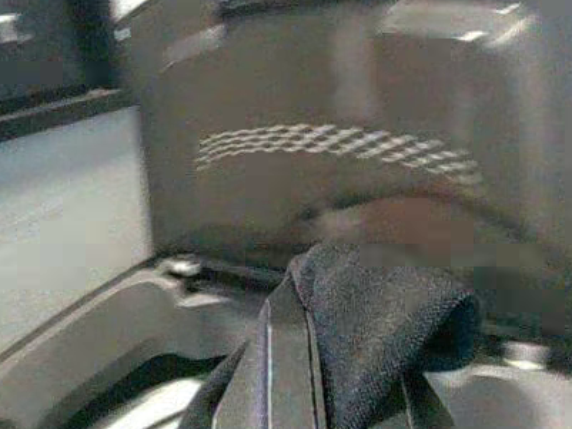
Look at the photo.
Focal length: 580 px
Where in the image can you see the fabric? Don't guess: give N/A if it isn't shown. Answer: (380, 321)
